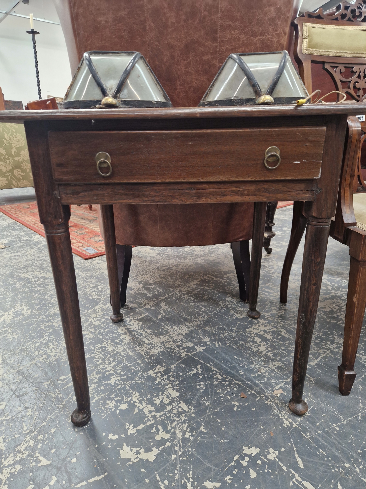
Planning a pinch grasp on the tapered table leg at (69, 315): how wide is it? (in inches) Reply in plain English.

For the tapered table leg at (69, 315), the width is 1.9 inches.

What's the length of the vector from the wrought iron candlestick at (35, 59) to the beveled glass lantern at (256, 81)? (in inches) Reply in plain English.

A string stretched from the wrought iron candlestick at (35, 59) to the beveled glass lantern at (256, 81) would measure 108.6 inches.

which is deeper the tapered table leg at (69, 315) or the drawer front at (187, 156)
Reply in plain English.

Comparing the tapered table leg at (69, 315) with the drawer front at (187, 156), the object at greater depth is the tapered table leg.

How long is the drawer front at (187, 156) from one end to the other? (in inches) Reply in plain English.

Based on the photo, the length of the drawer front at (187, 156) is estimated at 22.2 inches.

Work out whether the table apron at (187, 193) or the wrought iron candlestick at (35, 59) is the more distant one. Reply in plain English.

Depth comparison of the table apron at (187, 193) and the wrought iron candlestick at (35, 59): the farther is the wrought iron candlestick.

